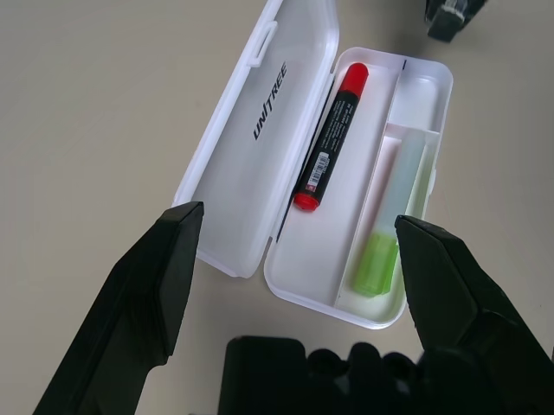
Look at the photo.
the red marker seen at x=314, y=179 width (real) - 1.7 centimetres
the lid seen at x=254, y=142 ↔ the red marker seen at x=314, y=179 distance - 5.3 centimetres
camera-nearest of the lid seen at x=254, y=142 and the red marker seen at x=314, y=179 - The lid
